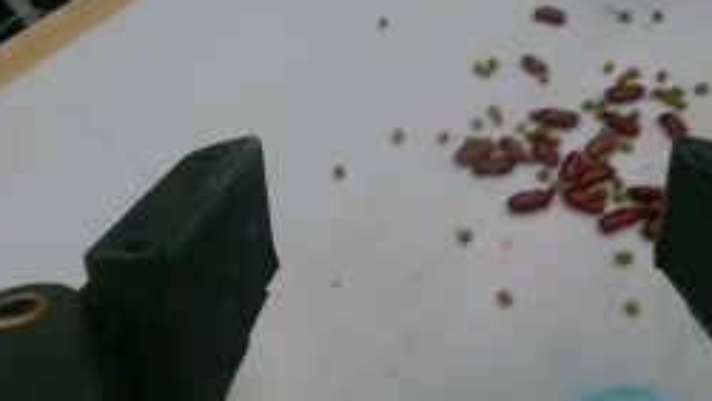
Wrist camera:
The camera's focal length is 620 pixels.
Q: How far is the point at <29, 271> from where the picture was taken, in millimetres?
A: 279 millimetres
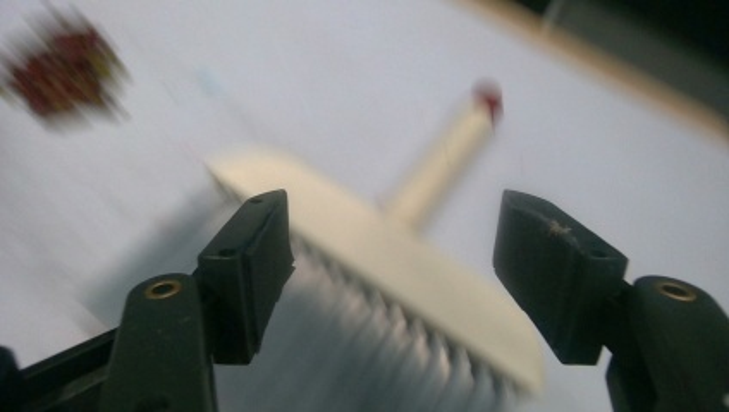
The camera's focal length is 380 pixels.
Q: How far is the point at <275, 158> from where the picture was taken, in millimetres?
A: 204 millimetres
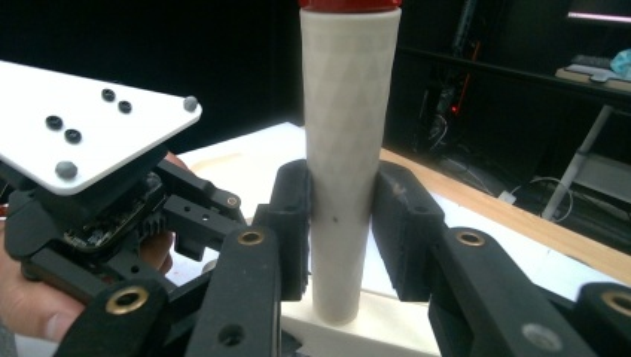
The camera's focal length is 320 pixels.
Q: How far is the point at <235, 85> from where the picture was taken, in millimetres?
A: 1178 millimetres
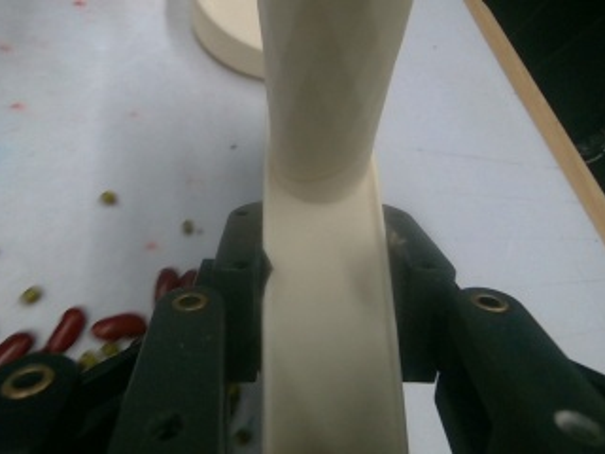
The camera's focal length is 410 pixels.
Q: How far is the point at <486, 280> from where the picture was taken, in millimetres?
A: 224 millimetres
